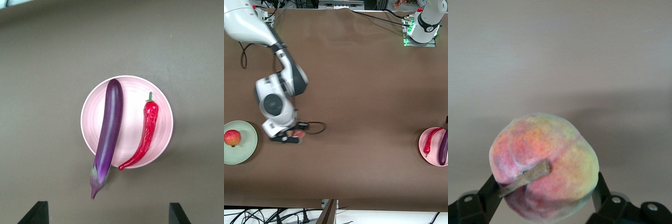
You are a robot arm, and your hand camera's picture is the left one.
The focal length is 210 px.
Q: find the forward offset of the eggplant at (109, 135) from the fingertips along the gripper's axis
(A) 13.4 cm
(B) 25.8 cm
A: (B)
Q: find the forward offset of the chili at (146, 135) from the fingertips along the gripper's axis
(A) 26.6 cm
(B) 58.3 cm
A: (A)
Q: Align with the chili at (146, 135): left or right?
(A) left
(B) right
A: (B)
Q: Say the move that gets the fingers lined up with the eggplant at (109, 135).
(A) left by 1.8 cm / up by 2.7 cm
(B) left by 1.8 cm / down by 2.7 cm
A: (A)
Q: how much up/down does the arm need to go, in the gripper frame, to face the chili at (146, 135) straight on
(A) down by 2.6 cm
(B) up by 2.6 cm
A: (B)
